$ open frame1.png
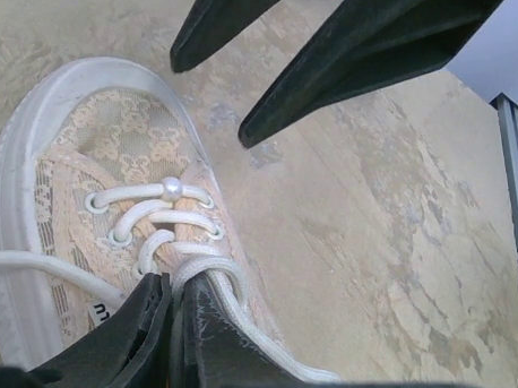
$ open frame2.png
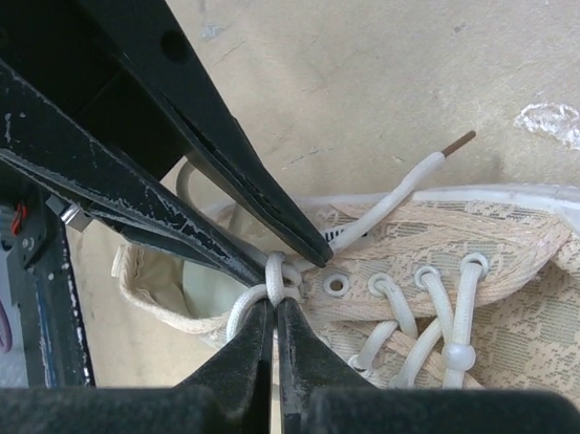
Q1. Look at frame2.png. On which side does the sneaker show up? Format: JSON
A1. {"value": "right"}

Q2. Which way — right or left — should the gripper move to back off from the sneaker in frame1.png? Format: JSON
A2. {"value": "right"}

